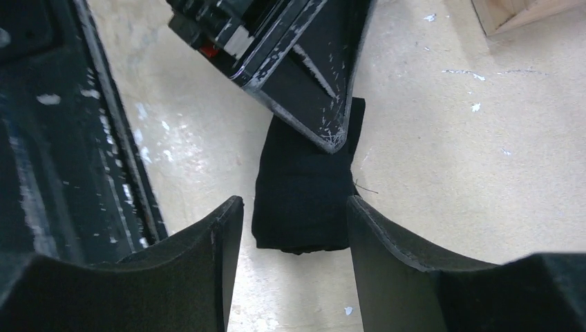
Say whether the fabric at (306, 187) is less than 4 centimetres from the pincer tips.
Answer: Yes
